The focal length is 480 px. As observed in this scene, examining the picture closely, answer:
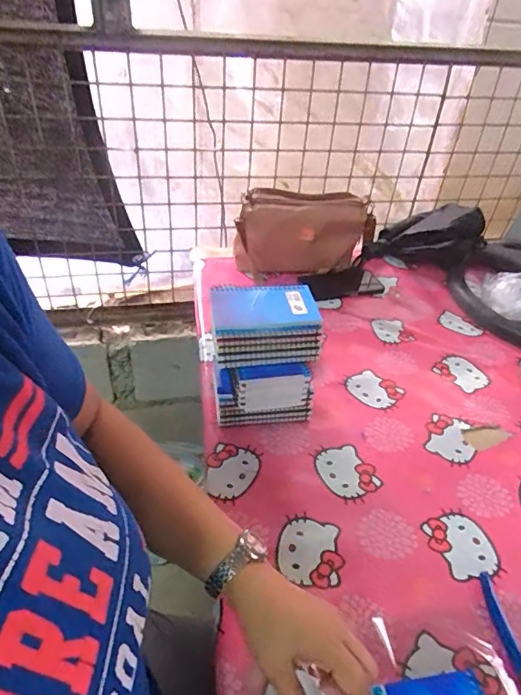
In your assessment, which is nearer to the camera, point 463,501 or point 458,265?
point 463,501

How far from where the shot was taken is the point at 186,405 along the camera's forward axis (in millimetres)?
1238

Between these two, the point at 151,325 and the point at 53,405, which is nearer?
the point at 53,405

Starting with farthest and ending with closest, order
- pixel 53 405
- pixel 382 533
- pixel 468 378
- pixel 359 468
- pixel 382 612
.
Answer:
1. pixel 468 378
2. pixel 359 468
3. pixel 382 533
4. pixel 382 612
5. pixel 53 405

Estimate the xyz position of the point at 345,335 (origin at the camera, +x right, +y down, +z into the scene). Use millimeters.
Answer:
(150, -21, 842)

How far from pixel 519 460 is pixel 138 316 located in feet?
2.764

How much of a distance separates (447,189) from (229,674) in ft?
3.378

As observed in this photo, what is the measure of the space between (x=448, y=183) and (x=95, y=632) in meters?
1.109

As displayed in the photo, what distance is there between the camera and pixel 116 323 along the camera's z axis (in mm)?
1144

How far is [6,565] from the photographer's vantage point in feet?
0.695

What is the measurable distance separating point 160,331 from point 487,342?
71.5 cm

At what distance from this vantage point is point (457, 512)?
586 millimetres

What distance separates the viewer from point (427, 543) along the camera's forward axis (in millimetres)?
551

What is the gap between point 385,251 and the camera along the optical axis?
3.433 ft

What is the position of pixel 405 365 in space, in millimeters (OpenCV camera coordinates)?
(240, 30, 789)

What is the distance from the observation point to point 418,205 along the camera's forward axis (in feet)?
3.601

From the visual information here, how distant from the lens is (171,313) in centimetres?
115.3

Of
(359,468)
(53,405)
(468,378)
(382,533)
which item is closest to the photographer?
(53,405)

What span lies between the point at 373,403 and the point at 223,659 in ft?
1.310

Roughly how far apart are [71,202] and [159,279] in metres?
0.240

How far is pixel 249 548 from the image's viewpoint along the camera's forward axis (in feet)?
1.353

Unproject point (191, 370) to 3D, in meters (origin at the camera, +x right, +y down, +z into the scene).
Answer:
(-0.172, 0.057, 1.185)

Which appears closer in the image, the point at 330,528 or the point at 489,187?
the point at 330,528
